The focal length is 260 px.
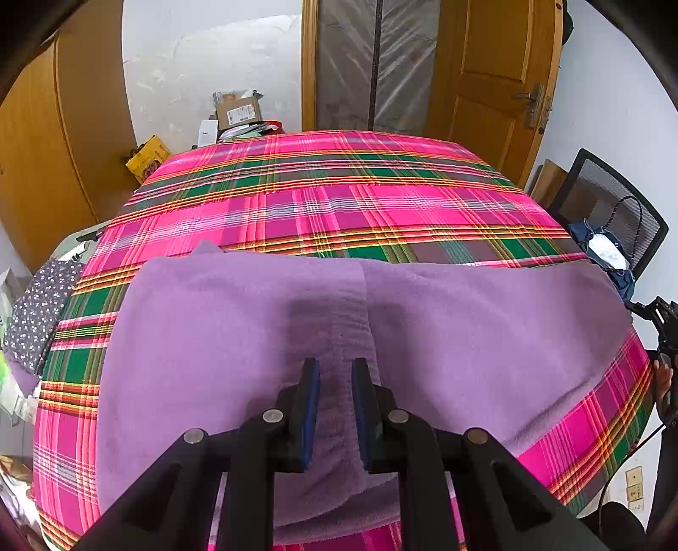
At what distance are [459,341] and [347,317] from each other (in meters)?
0.083

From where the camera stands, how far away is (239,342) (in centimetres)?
15.2

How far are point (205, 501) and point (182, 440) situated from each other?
0.022 metres

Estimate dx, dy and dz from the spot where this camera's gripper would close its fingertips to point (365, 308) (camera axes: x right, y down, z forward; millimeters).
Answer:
(19, -27, 37)

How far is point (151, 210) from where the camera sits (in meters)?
0.295

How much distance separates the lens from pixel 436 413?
0.450 ft

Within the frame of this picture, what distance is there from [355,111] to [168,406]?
5.768 feet

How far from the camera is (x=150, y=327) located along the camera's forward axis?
0.152 metres

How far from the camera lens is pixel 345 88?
1204 millimetres

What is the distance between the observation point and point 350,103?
1.288m

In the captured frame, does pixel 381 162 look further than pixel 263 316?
Yes

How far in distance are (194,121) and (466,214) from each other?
137.4 centimetres

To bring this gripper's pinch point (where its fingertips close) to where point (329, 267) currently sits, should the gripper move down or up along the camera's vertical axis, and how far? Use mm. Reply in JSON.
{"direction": "up", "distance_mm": 56}

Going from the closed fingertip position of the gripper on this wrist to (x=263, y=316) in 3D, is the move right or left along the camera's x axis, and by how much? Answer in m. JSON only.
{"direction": "left", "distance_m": 0.046}

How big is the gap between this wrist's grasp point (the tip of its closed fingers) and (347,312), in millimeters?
42

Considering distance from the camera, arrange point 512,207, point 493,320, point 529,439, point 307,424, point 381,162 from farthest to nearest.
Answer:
1. point 381,162
2. point 512,207
3. point 493,320
4. point 529,439
5. point 307,424

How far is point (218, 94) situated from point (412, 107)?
3.981 ft

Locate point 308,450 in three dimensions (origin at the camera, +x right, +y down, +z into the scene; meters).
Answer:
(-0.009, 0.048, 0.070)

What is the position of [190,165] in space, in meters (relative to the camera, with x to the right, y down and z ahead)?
(-0.290, -0.261, 0.406)

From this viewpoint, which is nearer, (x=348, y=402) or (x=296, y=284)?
(x=348, y=402)

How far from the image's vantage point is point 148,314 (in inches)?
6.21

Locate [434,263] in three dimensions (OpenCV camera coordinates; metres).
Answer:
(0.088, -0.030, 0.220)

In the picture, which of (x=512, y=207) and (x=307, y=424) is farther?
(x=512, y=207)

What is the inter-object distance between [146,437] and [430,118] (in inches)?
75.24

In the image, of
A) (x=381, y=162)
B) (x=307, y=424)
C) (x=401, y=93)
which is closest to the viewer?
(x=307, y=424)

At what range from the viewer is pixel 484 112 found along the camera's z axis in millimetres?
792

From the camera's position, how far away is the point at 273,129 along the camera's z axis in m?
0.995
